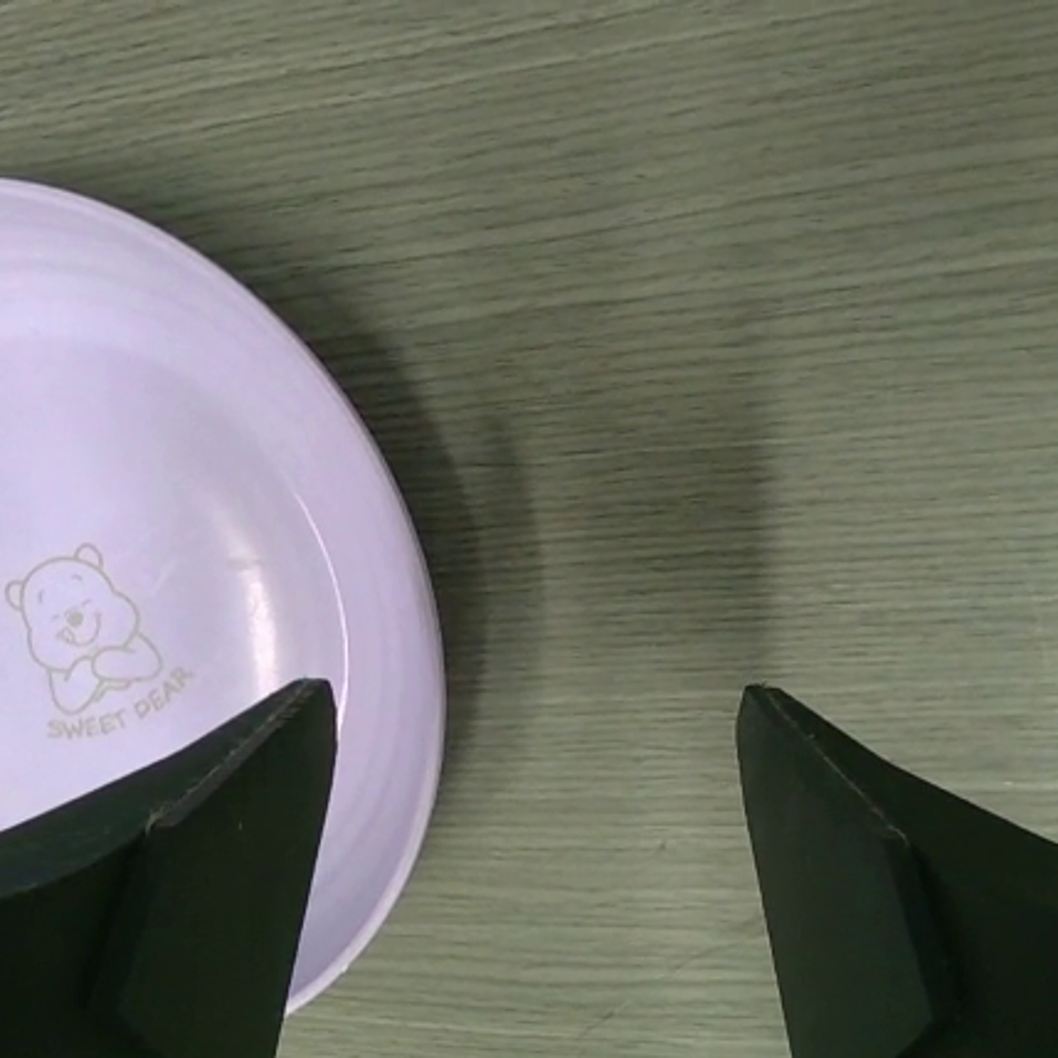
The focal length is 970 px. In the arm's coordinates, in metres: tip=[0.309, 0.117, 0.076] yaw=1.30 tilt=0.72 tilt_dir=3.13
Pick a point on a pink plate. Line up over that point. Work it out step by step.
Pink plate: pixel (77, 506)
Going straight down, the gripper lands at: (597, 625)
Error right in the image ≈ -0.117 m
Error up in the image ≈ 0.024 m
Image right, in the arm's axes = (cos(yaw), sin(yaw)) = (cos(1.30), sin(1.30)) = (0.267, 0.964)
Image up, in the arm's axes = (-sin(yaw), cos(yaw)) = (-0.964, 0.267)
Move = error right * image right + error up * image up = -0.117 * (0.267, 0.964) + 0.024 * (-0.964, 0.267) = (-0.054, -0.106) m
New position = tip + move = (0.309, 0.117) + (-0.054, -0.106) = (0.255, 0.011) m
Distance to move = sqrt((-0.054)^2 + (-0.106)^2) = 0.119 m
Lined up to begin with (within 0.02 m)? 0.119 >= 0.02, so no
